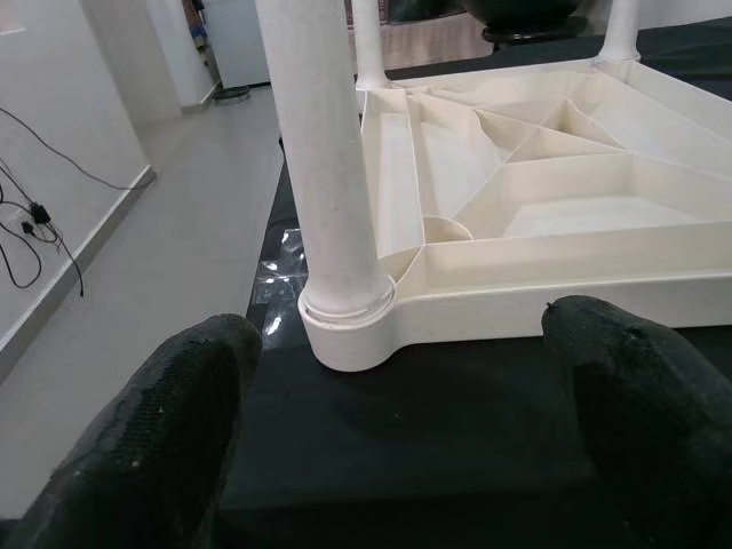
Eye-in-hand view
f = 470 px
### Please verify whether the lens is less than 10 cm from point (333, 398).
No

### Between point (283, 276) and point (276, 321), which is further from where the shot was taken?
Point (283, 276) is further.

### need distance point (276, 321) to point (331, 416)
approx 8.0 cm

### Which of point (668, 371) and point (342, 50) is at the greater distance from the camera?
It would be point (342, 50).

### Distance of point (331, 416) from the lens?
About 21.3 cm.

